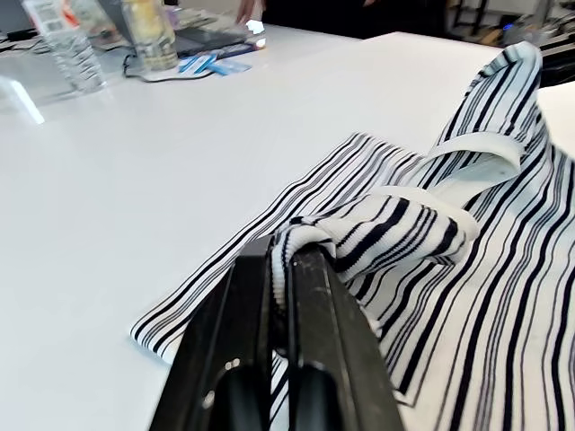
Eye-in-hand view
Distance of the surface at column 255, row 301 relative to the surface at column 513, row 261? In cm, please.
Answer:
roughly 21 cm
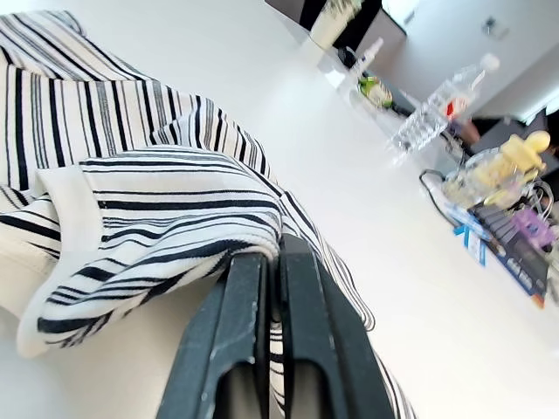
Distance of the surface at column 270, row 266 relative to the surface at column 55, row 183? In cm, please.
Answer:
roughly 10 cm
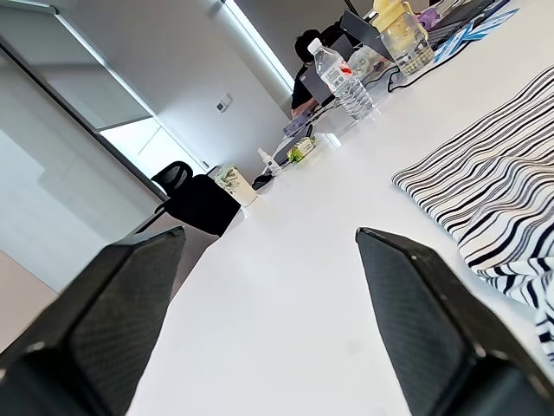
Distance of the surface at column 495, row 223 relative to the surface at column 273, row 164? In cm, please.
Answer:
roughly 90 cm
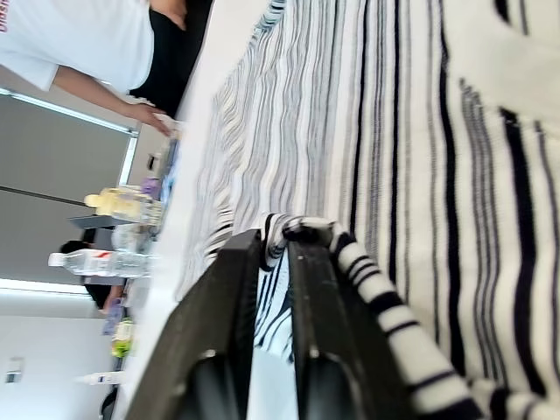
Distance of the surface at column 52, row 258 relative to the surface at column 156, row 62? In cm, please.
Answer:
roughly 81 cm
